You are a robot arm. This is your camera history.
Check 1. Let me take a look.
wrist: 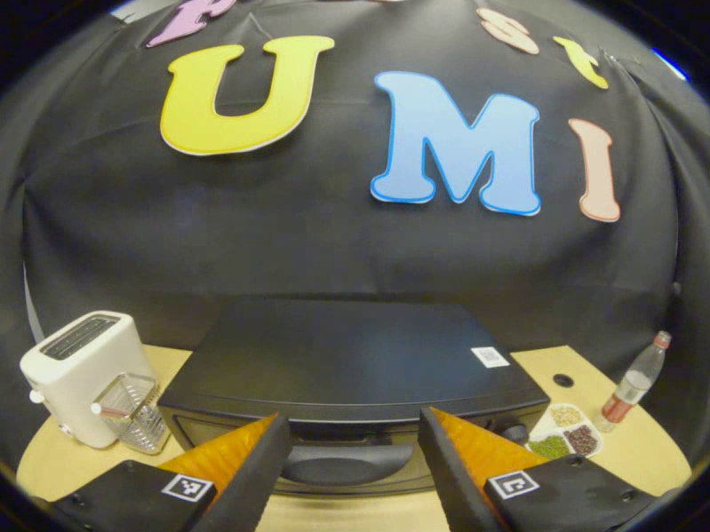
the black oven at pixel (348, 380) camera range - 218 mm
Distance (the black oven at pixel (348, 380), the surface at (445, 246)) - 370 mm
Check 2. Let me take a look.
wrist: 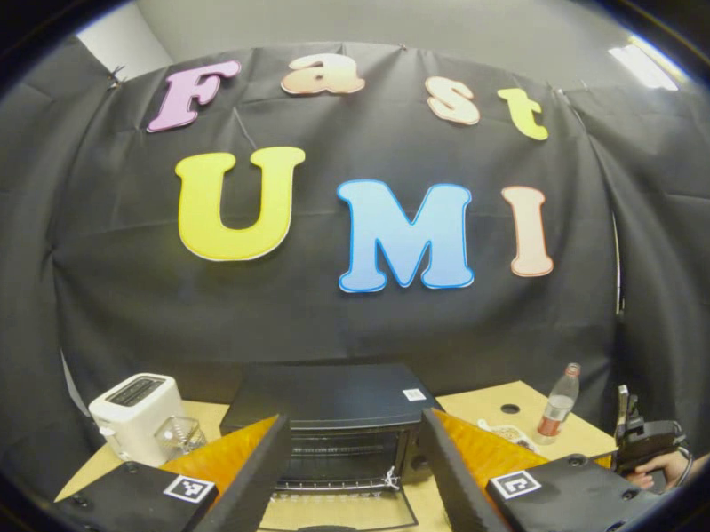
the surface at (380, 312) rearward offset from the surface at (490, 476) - 642 mm
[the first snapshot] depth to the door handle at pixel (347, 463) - 128 mm
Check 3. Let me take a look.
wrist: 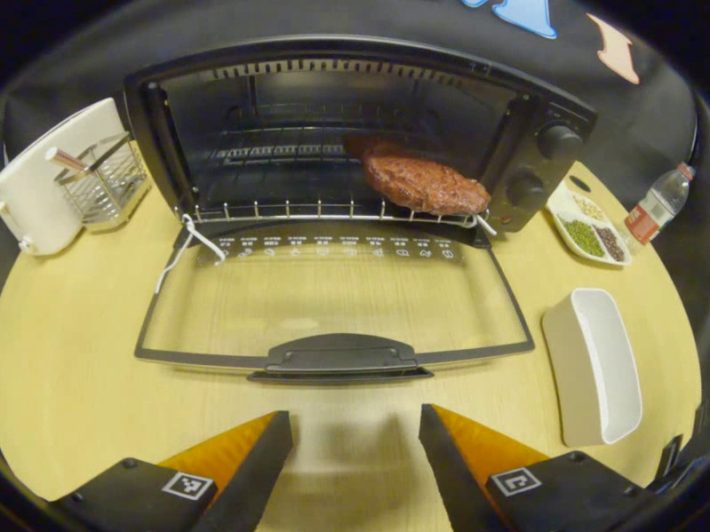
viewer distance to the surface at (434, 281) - 238 mm
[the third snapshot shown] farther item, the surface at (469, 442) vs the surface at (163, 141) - the surface at (163, 141)
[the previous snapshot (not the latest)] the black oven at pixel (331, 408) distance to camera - 388 mm
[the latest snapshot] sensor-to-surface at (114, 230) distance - 253 mm
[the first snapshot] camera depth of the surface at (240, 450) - 88 mm
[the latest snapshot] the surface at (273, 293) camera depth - 218 mm
